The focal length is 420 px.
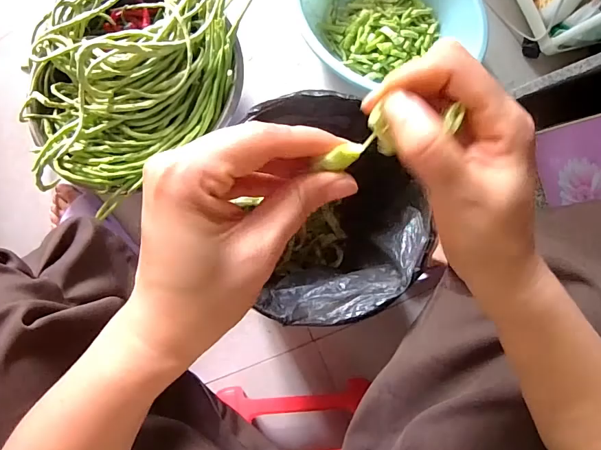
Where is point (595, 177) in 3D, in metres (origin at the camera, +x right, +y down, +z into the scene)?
(0.437, -0.079, 0.513)

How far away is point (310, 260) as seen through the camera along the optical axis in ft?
2.24

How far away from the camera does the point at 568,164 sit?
55.9 centimetres

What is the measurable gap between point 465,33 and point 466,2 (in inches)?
2.47

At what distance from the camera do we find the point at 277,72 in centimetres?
71.1

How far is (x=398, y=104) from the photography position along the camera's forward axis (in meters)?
0.17

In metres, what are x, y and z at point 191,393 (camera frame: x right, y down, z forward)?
(-0.124, 0.190, 0.441)

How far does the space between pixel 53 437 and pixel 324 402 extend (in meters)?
0.57

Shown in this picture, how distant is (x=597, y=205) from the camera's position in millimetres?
356

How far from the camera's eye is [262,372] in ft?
2.39

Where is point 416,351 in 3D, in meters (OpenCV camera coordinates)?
(0.133, 0.143, 0.452)

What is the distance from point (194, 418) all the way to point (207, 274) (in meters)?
0.35

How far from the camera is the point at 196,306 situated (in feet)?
0.55

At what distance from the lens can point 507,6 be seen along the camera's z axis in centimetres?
78.2

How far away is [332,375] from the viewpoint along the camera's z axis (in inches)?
28.44
